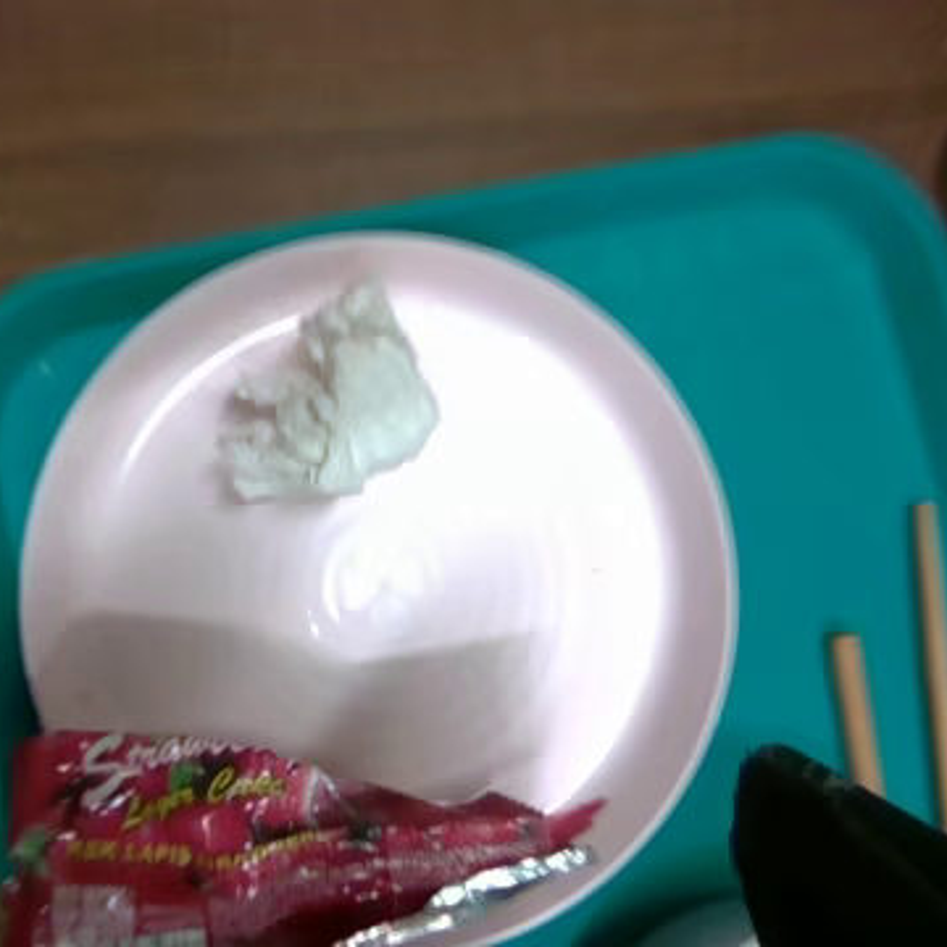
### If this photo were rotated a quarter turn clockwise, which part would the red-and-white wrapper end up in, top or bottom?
top

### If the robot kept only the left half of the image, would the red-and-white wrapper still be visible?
yes

